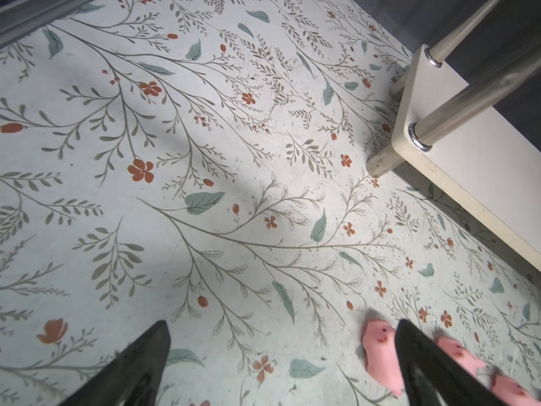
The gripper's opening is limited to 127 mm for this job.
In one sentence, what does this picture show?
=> A surface covered in a floral pattern of leafy sprigs and small flowers, with a few pink objects near the dark gripper fingers at the bottom and a pale board with round wooden rods at the upper right.
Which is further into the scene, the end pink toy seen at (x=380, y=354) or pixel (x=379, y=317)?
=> pixel (x=379, y=317)
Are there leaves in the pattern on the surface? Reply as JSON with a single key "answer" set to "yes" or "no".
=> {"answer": "yes"}
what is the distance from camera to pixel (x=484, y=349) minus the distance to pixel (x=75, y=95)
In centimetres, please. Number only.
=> 6.2
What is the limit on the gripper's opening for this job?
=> The gripper's opening is limited to 127 mm.
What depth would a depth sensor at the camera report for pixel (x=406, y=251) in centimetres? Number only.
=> 25.1
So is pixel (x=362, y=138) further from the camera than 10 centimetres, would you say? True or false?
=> True.
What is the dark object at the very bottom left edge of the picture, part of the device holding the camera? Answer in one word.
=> Gripper
